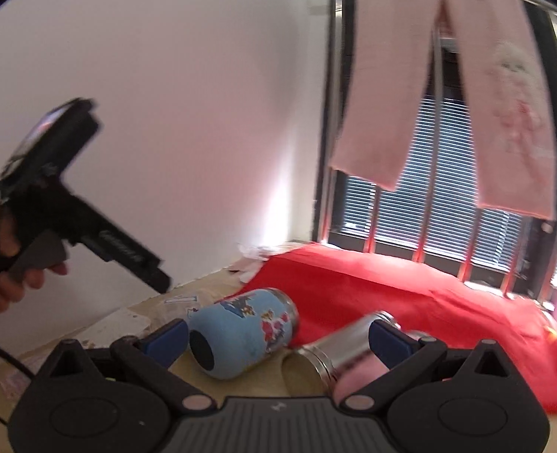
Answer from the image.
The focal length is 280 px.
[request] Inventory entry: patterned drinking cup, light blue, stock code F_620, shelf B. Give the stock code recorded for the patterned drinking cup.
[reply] F_620
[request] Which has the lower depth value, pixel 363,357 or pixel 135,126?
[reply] pixel 363,357
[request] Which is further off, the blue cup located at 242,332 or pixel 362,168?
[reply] pixel 362,168
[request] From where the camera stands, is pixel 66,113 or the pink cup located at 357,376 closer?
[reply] pixel 66,113
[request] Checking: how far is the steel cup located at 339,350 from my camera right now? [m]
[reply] 0.246 m
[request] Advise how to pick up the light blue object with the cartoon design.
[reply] Grip gently around its sides.
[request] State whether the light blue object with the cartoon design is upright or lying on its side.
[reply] Lying on its side.
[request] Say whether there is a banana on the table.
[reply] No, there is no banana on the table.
